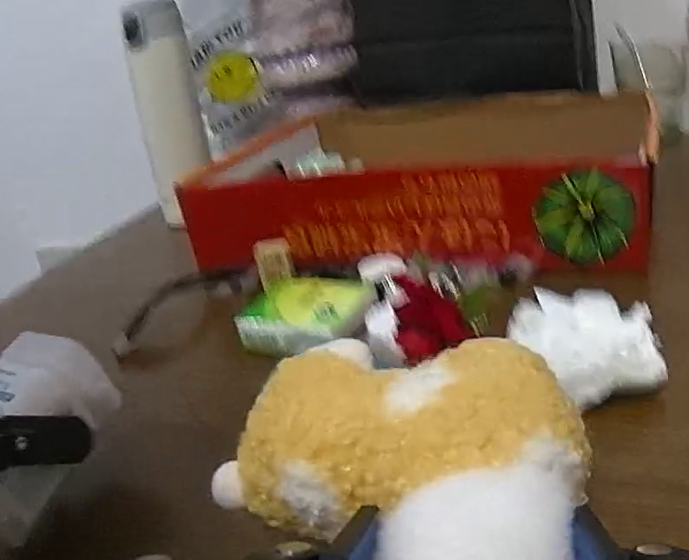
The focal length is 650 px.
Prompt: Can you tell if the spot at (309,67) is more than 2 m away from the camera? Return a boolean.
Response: False

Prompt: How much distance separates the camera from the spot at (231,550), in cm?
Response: 22 cm

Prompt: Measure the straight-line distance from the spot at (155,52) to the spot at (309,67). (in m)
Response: 0.22 m

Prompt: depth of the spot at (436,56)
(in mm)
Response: 672 mm

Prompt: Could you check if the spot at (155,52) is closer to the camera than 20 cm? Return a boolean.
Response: False

